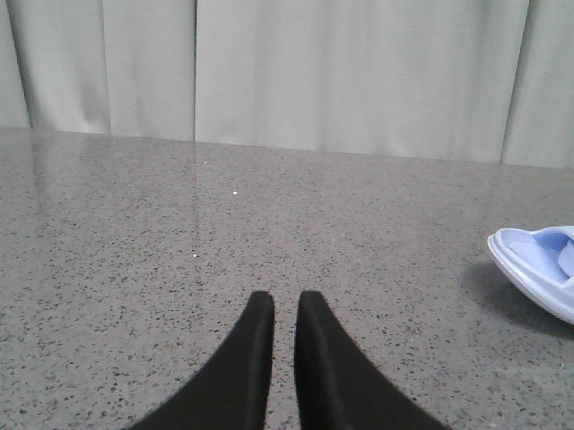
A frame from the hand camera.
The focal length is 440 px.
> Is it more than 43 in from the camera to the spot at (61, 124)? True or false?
False
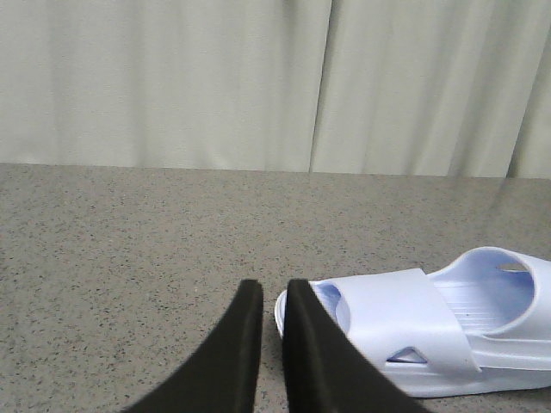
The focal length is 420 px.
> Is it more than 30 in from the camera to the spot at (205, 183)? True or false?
False
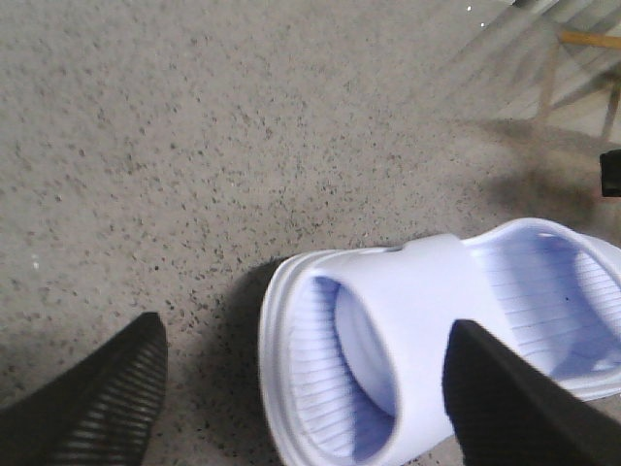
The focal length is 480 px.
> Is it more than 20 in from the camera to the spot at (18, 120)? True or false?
False
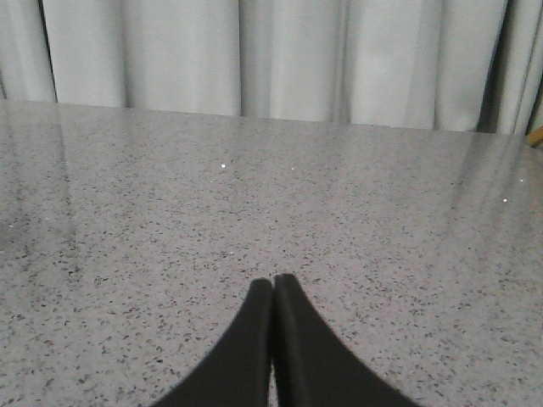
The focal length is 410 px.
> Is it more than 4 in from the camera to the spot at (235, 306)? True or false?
True
